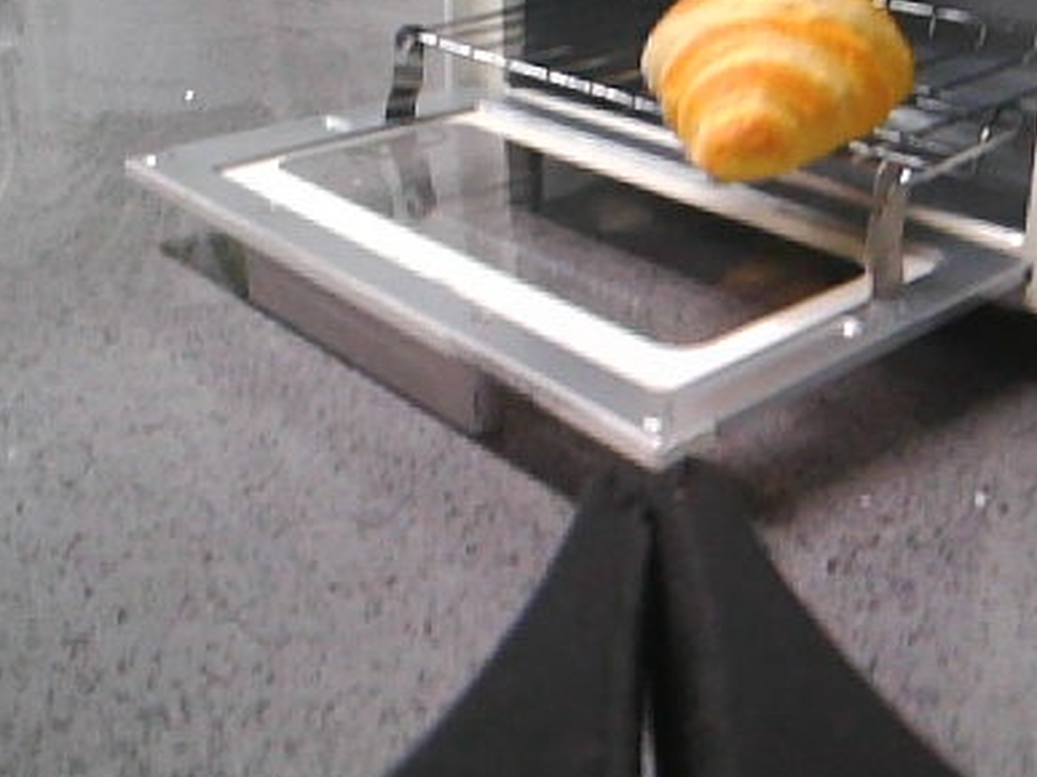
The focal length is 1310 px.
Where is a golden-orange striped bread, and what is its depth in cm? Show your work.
Pixel: (778, 62)
Opposite edges: (666, 119), (884, 10)
Apparent size = √((884 − 666)² + (119 − 10)²) = 244 px
True size ≈ 7.4 cm
Depth = focal length × true size / apparent size = 1310 × 7.4 / 244 = 39.7 cm
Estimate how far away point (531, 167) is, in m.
0.565
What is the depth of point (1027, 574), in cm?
31.5
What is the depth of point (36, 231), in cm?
49.6
